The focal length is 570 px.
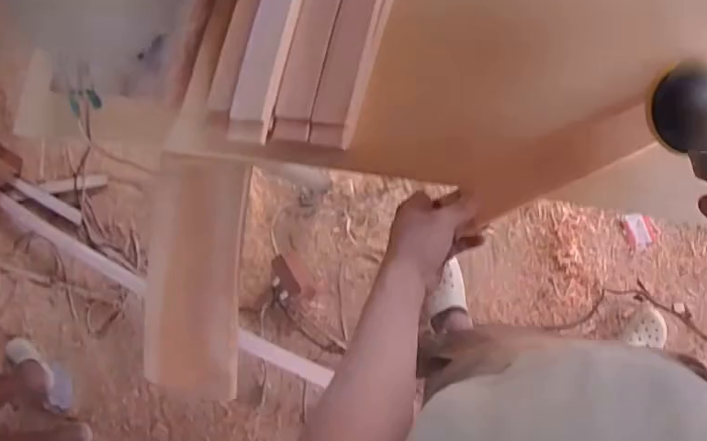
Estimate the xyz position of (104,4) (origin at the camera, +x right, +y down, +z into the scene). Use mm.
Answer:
(-340, -277, 654)

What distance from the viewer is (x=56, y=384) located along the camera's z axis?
5.466 feet

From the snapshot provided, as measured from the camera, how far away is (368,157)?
640mm

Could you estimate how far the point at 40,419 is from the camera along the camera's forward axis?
64.45 inches

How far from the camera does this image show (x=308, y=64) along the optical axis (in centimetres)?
65.2

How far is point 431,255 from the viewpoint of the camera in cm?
55.3

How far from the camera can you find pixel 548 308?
1.294 metres

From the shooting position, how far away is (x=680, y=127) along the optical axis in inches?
17.52

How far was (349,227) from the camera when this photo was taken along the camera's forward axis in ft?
4.828

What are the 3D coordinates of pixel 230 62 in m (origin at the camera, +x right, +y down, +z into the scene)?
(-0.159, -0.194, 0.672)

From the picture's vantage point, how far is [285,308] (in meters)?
1.497
